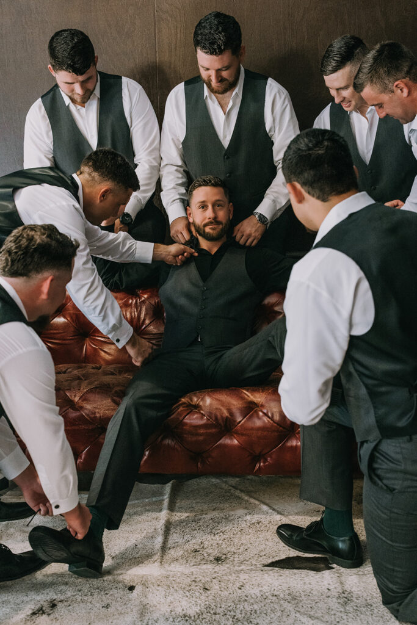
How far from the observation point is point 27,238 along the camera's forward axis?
158 centimetres

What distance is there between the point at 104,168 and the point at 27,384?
103 cm

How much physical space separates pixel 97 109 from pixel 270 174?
36.6 inches

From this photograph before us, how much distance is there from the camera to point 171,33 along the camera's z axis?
135 inches

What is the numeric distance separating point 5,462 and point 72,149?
1.79 m

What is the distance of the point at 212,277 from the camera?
2.58 metres

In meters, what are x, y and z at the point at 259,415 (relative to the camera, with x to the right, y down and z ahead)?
(0.18, 0.36, 2.11)

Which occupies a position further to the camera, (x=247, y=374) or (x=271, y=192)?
(x=271, y=192)

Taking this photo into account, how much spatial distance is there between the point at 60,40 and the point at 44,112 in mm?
391

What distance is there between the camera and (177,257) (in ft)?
8.61

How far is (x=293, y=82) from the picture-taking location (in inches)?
134

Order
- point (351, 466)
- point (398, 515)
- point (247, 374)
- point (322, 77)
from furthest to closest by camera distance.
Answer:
point (322, 77) > point (247, 374) > point (351, 466) > point (398, 515)

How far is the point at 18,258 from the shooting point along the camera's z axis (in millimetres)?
1544

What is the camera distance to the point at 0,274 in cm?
156

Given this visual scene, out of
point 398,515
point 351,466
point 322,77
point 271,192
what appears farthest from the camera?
point 322,77

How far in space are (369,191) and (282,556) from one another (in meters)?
1.74

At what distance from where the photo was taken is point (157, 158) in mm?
3105

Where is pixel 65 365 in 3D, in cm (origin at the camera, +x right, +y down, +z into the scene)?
(-63, 23, 266)

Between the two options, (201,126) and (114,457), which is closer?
(114,457)

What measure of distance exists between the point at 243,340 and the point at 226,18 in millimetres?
1487

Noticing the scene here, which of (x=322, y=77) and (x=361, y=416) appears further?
(x=322, y=77)

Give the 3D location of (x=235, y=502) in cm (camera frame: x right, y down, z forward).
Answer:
(10, 70, 225)

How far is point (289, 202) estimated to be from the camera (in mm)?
2930
